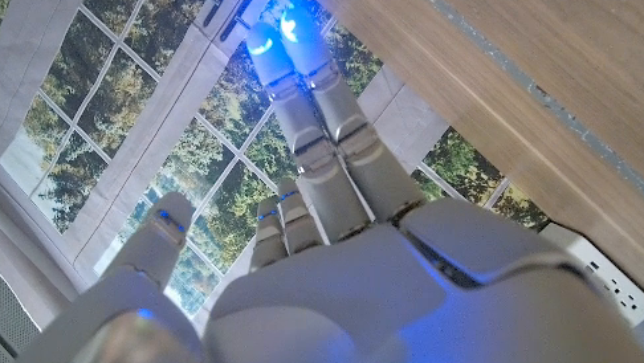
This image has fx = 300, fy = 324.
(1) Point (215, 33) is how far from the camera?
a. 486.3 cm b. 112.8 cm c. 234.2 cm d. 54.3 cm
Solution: d.
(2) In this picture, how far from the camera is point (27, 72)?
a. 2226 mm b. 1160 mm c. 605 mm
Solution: c.
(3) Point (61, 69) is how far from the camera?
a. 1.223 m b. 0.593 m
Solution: b.
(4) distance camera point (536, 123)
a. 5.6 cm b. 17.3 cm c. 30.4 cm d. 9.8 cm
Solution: c.
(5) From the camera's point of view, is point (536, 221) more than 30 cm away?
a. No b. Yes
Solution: b.
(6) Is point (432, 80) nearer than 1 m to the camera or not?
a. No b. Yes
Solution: b.
